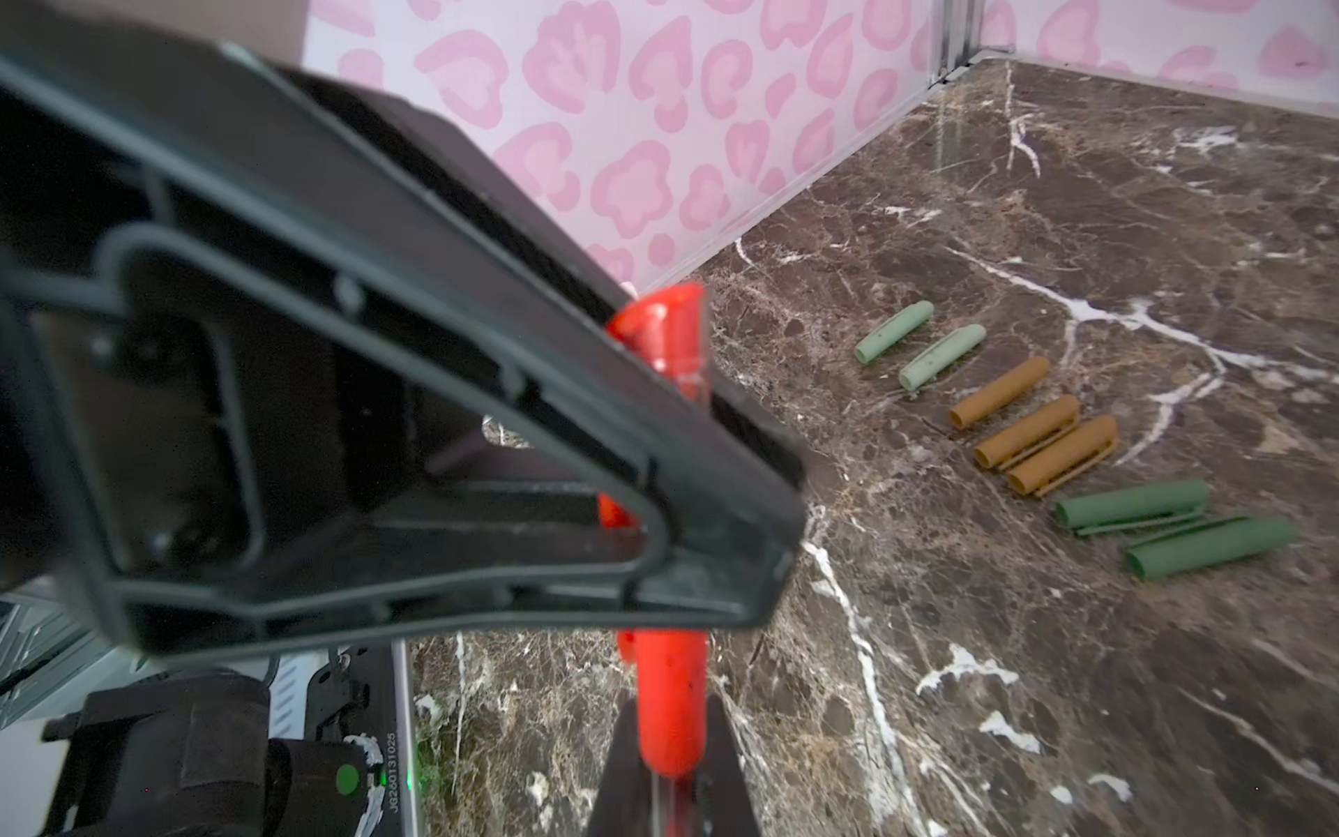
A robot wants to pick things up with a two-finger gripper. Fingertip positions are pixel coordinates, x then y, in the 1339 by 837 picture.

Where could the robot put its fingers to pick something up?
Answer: [[884, 399], [994, 320]]

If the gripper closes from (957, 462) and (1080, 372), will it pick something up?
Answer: No

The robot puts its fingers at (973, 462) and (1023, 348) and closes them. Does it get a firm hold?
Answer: No

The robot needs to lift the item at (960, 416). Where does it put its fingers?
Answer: [[935, 428], [1062, 372]]

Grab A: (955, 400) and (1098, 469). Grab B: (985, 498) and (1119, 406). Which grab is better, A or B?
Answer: B

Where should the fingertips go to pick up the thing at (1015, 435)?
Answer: [[974, 491], [1115, 405]]

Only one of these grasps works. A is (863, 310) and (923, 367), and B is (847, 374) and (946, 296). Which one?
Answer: B

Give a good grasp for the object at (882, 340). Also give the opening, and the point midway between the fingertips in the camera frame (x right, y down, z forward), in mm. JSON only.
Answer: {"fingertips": [[875, 319], [915, 349]], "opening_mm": 38, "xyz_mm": [164, -57, 333]}

